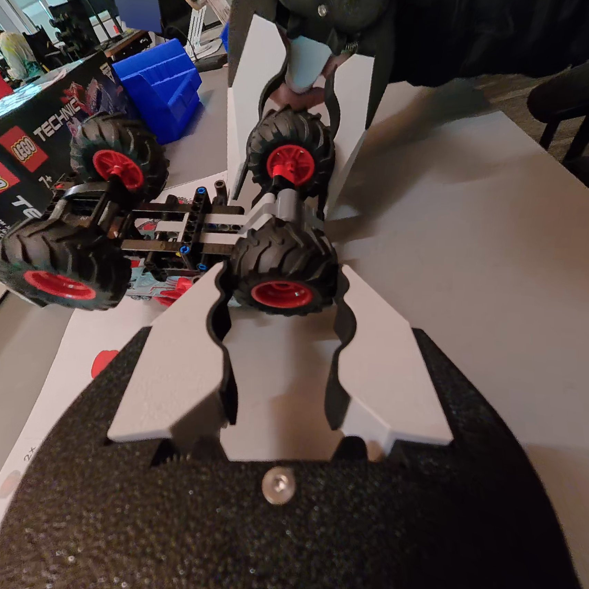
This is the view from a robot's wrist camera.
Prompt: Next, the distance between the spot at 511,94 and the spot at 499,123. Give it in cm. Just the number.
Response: 192.4

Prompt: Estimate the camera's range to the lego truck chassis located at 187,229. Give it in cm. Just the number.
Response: 16.6

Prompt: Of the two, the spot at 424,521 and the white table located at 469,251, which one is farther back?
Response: white table located at 469,251

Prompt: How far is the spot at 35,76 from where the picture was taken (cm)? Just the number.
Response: 332.4

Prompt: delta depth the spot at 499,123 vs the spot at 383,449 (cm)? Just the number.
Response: 21.3

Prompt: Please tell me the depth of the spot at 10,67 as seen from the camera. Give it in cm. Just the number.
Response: 308.7

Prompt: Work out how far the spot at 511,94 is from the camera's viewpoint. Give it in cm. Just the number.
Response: 161.5

